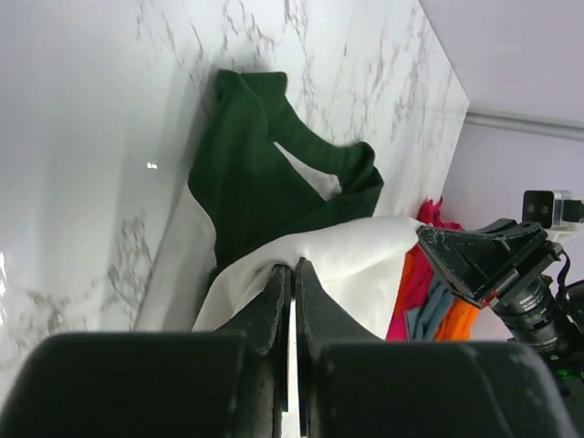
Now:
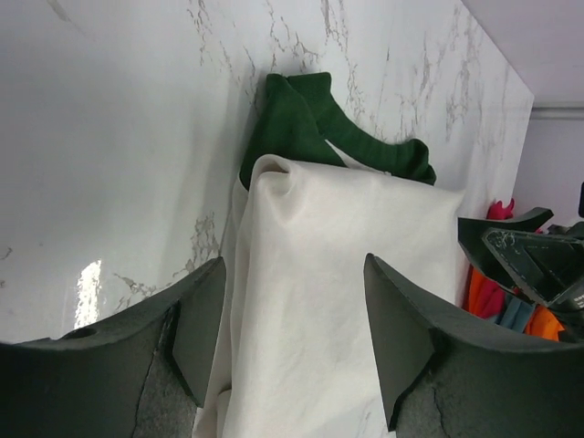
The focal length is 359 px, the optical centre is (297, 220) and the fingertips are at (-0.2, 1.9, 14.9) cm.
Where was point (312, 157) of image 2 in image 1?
[262, 162]
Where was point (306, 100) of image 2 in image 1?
[260, 101]
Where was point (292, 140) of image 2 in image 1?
[244, 144]
